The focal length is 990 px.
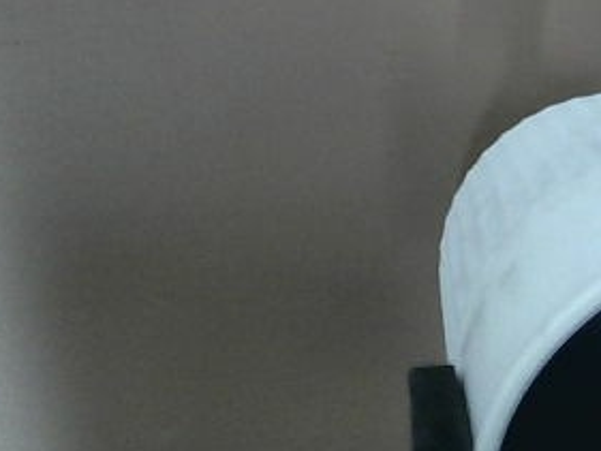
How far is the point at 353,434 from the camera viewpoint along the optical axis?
23.9 cm

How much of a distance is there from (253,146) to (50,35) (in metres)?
0.052

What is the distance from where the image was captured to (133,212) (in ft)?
0.757

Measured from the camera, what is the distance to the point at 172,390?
24.0 cm

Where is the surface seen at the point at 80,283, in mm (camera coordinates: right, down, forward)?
(-50, 13, 235)

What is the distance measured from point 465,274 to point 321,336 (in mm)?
55

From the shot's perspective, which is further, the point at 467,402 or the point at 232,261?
the point at 232,261

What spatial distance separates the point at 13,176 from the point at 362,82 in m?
0.082

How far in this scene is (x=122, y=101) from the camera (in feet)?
0.739

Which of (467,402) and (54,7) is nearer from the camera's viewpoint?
(467,402)

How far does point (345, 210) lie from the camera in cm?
22.7

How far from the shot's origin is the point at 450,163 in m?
0.223

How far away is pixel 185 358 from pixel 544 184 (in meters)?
0.098

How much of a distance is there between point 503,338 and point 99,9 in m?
0.124

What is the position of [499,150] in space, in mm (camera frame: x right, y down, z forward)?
(44, -17, 217)

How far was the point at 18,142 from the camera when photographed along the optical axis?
0.229m

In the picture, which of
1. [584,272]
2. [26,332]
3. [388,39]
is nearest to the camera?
[584,272]

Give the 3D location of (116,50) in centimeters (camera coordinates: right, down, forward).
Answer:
(-4.1, -3.9, 22.3)

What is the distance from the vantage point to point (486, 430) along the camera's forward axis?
5.27 inches

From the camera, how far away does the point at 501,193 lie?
0.647 feet

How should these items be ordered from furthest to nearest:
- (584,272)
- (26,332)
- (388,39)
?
1. (26,332)
2. (388,39)
3. (584,272)

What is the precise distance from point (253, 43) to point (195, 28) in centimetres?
1.3
